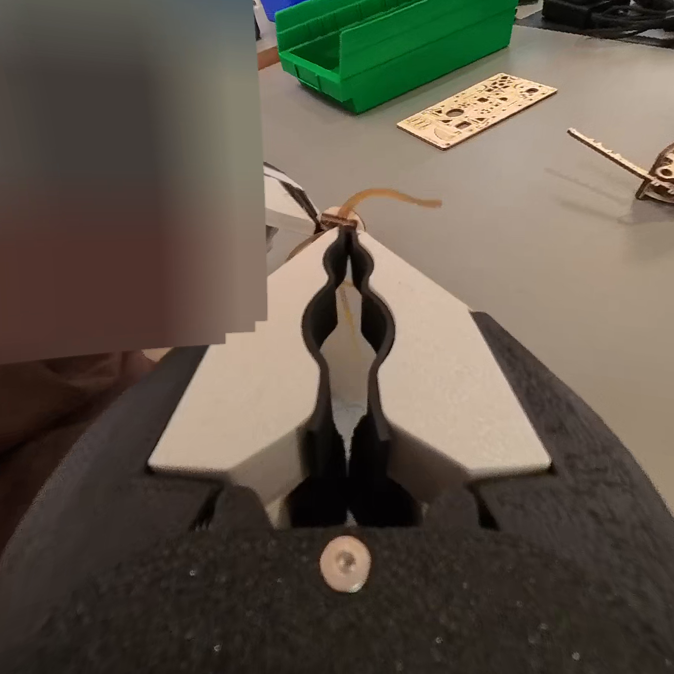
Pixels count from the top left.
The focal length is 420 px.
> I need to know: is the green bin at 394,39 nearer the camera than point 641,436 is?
No
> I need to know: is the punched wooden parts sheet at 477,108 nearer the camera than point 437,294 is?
No
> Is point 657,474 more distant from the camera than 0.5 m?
No
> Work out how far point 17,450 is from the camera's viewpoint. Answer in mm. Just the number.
259
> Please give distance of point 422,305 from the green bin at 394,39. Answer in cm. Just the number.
50.4
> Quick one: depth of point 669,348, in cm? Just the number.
23.8
